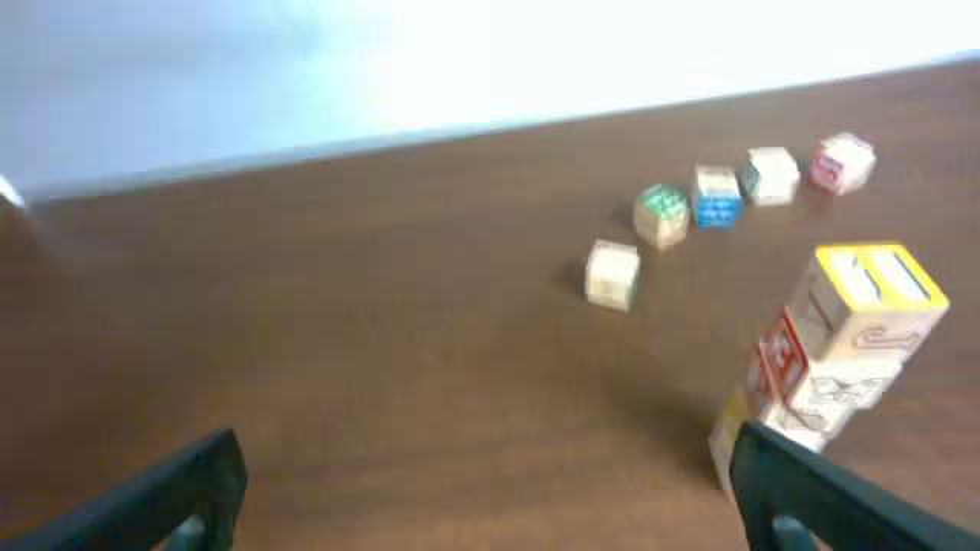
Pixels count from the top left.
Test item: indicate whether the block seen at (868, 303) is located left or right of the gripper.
Right
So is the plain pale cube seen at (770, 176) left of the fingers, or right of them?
Right
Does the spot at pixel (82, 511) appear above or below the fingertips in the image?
Below
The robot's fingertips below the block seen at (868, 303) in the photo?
Yes
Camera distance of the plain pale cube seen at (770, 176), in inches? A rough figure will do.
16 inches
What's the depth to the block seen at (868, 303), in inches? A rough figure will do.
6 inches
